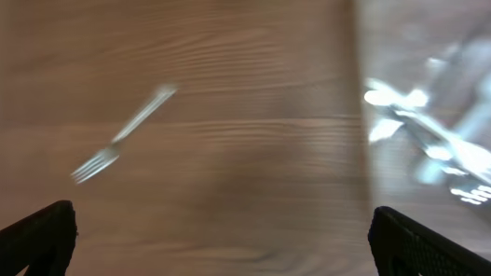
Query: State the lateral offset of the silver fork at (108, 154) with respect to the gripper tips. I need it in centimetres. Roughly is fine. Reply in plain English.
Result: The left/right displacement of the silver fork at (108, 154) relative to the tool tip is 17 centimetres to the left.
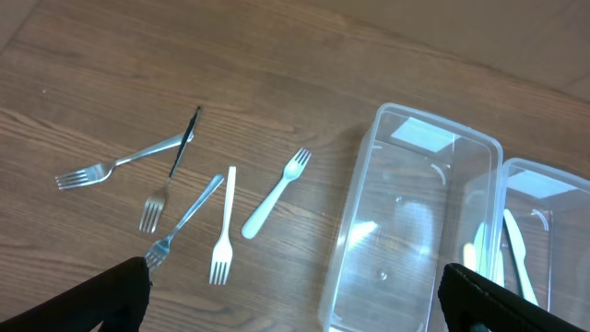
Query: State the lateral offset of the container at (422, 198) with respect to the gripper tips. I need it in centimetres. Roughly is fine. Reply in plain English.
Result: The left/right displacement of the container at (422, 198) relative to the tool tip is 20 centimetres to the right.
